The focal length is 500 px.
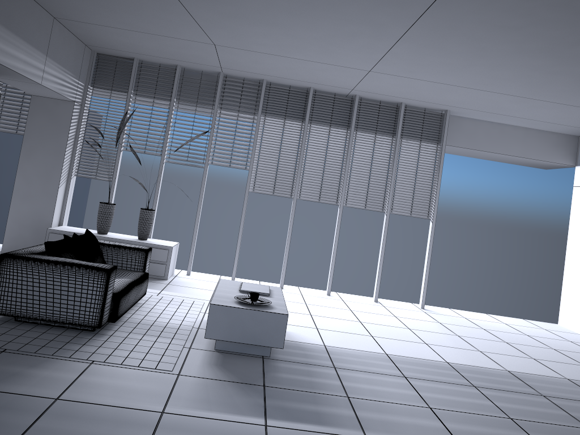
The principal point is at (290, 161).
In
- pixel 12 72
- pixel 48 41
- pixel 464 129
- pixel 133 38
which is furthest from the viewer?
pixel 464 129

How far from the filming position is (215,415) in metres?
2.95

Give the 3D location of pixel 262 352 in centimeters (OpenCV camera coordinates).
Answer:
(-23, 159, 417)

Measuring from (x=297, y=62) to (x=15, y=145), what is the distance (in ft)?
38.1

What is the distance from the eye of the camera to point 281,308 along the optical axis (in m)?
4.29

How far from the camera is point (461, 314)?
24.8 ft

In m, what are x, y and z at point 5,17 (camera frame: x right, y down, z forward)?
(-2.84, -1.44, 4.99)

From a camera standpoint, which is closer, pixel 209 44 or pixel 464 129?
pixel 209 44

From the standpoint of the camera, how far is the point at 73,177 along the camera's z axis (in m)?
7.37

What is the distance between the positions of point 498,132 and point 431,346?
4125 millimetres

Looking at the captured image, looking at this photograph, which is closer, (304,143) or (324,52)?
(324,52)

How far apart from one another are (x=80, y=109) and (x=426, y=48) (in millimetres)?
5000

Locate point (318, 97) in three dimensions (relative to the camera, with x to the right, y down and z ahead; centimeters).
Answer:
(44, -100, 774)

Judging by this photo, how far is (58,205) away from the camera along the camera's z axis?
23.3ft

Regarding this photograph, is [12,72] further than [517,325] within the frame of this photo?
No

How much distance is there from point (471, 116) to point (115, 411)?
22.2 ft

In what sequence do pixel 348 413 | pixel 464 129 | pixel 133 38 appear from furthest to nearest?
pixel 464 129, pixel 133 38, pixel 348 413

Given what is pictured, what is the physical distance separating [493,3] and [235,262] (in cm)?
502

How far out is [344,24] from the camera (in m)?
4.77

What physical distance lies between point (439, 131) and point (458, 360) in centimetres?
383

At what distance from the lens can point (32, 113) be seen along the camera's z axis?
7.03m

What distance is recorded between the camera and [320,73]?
671 centimetres

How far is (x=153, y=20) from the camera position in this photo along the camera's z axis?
5542mm
